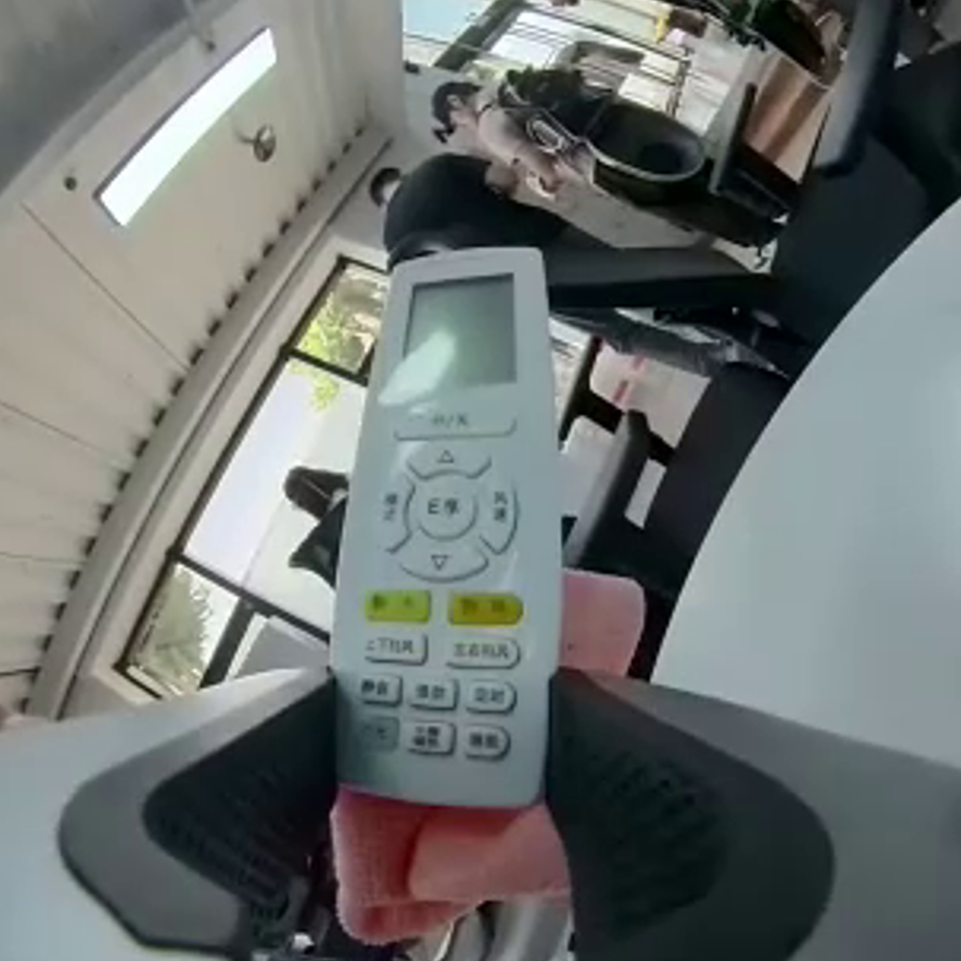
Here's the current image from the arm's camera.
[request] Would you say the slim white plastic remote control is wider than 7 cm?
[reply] no
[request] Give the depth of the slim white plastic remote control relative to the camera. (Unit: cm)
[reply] approximately 10.2 cm
